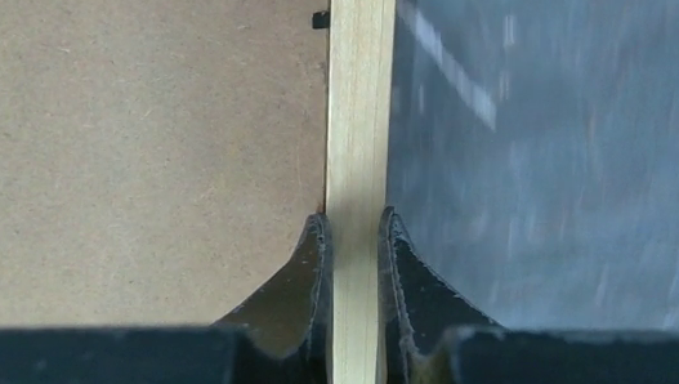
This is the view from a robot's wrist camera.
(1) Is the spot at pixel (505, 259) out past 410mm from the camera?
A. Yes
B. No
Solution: B. No
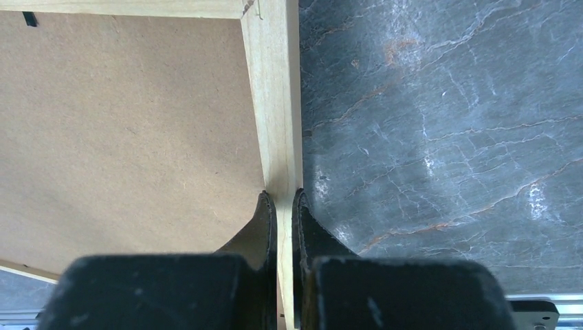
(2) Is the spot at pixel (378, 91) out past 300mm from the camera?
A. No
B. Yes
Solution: A. No
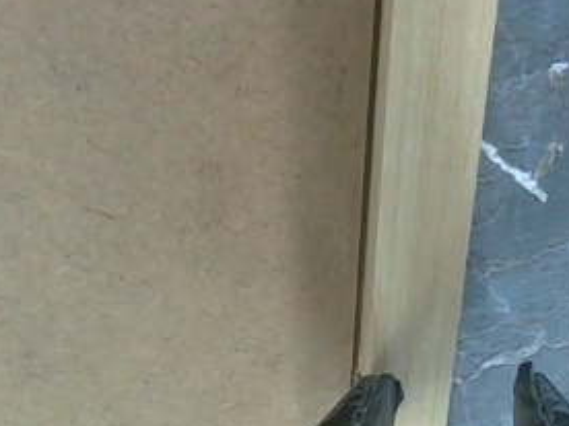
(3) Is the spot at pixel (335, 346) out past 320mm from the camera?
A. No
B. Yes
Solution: A. No
